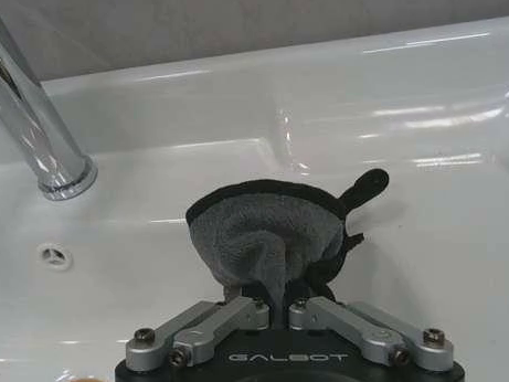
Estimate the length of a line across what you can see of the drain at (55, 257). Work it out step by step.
Actual size ≈ 2.9 cm
Edges: (37, 251), (70, 262)
Apparent size = √((70 − 37)² + (262 − 251)²) = 35 px
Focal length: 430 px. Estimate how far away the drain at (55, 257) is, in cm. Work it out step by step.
Depth = focal length × actual size ÷ apparent size = 430 × 2.9 ÷ 35 = 35.6 cm
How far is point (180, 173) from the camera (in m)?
0.367
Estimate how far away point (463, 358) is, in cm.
21.3
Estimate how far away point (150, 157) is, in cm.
39.0
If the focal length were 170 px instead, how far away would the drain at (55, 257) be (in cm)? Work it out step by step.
Depth = focal length × actual size ÷ apparent size = 170 × 2.9 ÷ 35 = 14.1 cm
